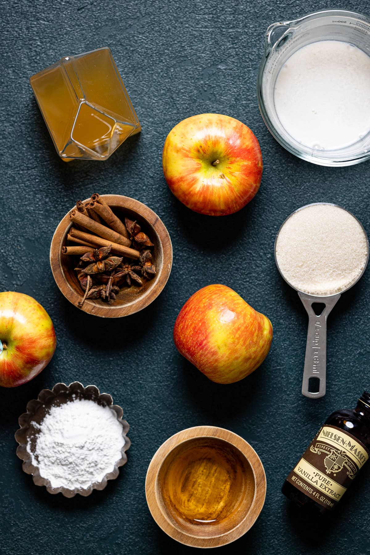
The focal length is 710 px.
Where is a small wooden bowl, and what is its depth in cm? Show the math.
Location: (125, 293)
Edges: (62, 291), (167, 232)
Size in the image = sqrt((167 - 62)^2 + (291 - 232)^2) = 120 px
Physical size: about 9.1 cm
Depth = focal length * physical size / size in the image = 710 * 9.1 / 120 = 53.8 cm
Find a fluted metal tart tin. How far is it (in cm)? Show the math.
Location: (38, 417)
Edges: (60, 492), (67, 385)
Size in the image = sqrt((67 - 60)^2 + (492 - 385)^2) = 107 px
Physical size: about 8.3 cm
Depth = focal length * physical size / size in the image = 710 * 8.3 / 107 = 55.1 cm
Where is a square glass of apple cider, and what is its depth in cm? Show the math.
Location: (85, 105)
Edges: (65, 56), (107, 158)
Size in the image = sqrt((107 - 65)^2 + (158 - 56)^2) = 110 px
Physical size: about 8.3 cm
Depth = focal length * physical size / size in the image = 710 * 8.3 / 110 = 53.6 cm
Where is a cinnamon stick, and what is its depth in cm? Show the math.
Location: (104, 244)
Edges: (69, 230), (139, 256)
Size in the image = sqrt((139 - 69)^2 + (256 - 230)^2) = 75 px
Physical size: about 5.6 cm
Depth = focal length * physical size / size in the image = 710 * 5.6 / 75 = 53.0 cm
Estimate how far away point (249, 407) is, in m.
0.57
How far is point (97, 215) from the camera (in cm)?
53.6
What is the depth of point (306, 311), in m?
0.56
